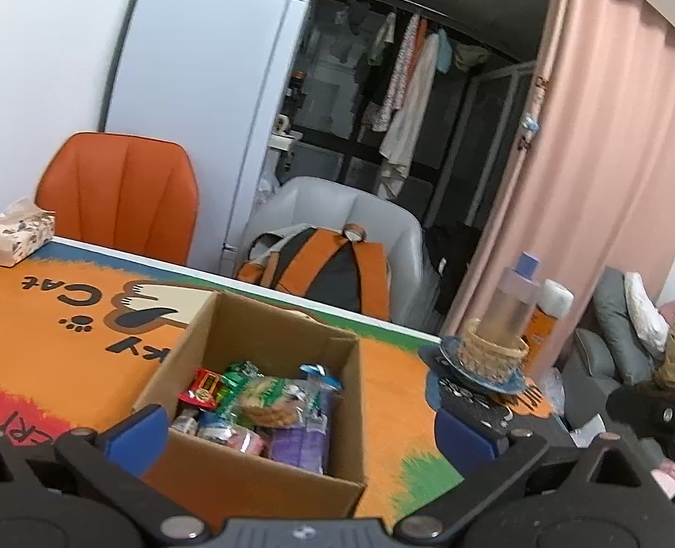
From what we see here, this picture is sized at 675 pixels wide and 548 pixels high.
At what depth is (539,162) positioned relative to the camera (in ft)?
5.42

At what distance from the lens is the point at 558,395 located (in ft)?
6.22

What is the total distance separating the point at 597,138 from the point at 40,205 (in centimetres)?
224.9

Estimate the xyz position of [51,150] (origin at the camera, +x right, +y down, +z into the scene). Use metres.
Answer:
(-0.765, -0.359, 0.880)

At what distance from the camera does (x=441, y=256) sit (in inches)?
78.09

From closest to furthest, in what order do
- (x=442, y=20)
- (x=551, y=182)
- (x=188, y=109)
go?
(x=188, y=109)
(x=551, y=182)
(x=442, y=20)

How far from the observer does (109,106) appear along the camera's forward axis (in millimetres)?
1064

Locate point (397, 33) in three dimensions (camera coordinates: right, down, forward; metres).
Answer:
(0.430, -1.609, 2.381)

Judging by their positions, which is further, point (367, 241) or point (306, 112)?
point (306, 112)

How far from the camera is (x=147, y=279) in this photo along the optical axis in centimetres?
59.5

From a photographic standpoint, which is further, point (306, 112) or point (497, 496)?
point (306, 112)

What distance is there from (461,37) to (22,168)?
2.92 meters

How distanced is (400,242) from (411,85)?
6.206ft

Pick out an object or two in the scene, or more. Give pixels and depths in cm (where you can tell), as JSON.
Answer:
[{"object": "cardboard box", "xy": [351, 384]}, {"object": "snacks", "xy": [252, 411], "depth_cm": 30.7}]

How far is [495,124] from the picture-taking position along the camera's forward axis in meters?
2.68

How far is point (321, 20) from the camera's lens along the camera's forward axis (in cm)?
293.4

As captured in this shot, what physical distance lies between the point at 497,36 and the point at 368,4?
39.19 inches

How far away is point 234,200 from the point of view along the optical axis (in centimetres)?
122.5
